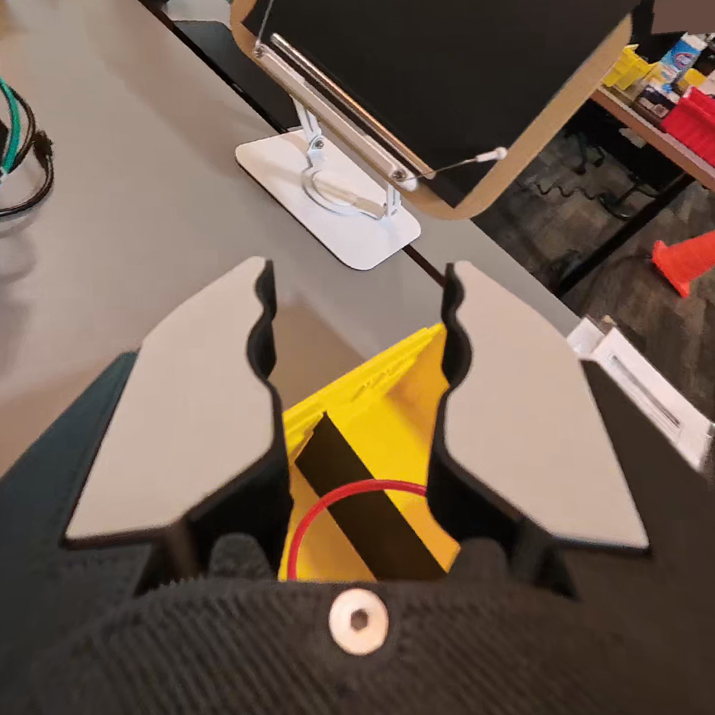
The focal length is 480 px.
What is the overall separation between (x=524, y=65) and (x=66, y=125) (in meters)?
0.45

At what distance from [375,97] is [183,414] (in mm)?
425

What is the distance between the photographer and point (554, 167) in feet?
9.81

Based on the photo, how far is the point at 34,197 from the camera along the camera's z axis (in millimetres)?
400

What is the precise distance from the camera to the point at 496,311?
0.346 ft

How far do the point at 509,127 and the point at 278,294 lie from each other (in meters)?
0.27

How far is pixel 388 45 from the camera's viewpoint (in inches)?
15.87

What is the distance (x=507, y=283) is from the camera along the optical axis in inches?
25.99

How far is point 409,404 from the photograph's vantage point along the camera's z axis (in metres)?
0.47

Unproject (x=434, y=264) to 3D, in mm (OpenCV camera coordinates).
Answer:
(103, -125, 612)

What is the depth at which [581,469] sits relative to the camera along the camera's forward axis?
0.07 metres

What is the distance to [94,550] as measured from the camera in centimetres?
6.5

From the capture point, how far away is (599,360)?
0.65 m

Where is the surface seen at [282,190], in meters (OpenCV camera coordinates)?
(-0.089, -0.204, 0.554)

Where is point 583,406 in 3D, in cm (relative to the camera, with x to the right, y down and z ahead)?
(3.9, 0.8, 8.4)
